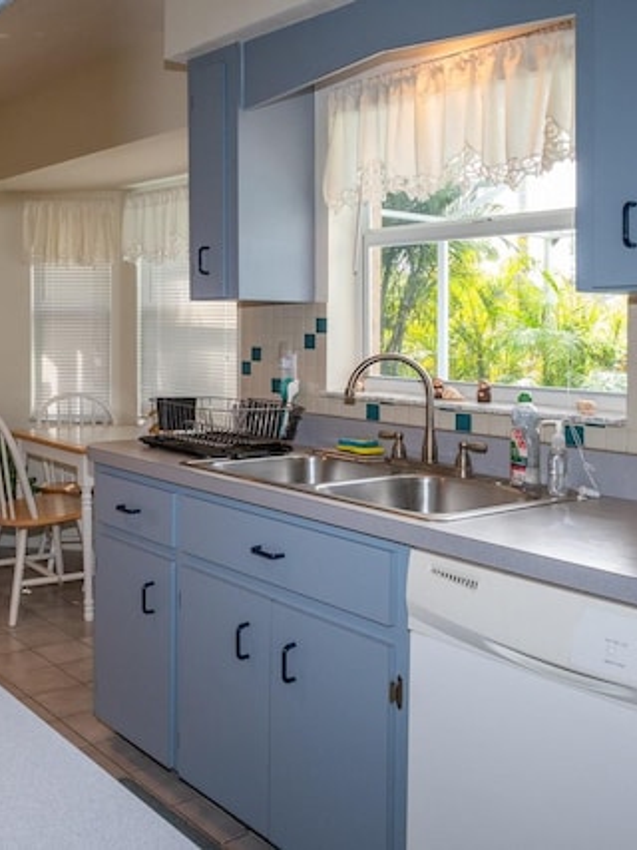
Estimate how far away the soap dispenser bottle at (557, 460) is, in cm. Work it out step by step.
Edge pixels: (557, 423), (557, 497)
True size ≈ 16.6 cm
Apparent size = 497 - 423 = 74 px
Focal length ≈ 970 px
Distance = focal length × true size / apparent size = 970 × 16.6 / 74 = 217.6 cm
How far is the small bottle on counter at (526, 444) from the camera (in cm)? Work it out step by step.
Edge pixels: (525, 391), (524, 484)
True size ≈ 21.6 cm
Apparent size = √((525 - 524)² + (484 - 391)²) = 93 px
Distance = focal length × true size / apparent size = 970 × 21.6 / 93 = 225.3 cm
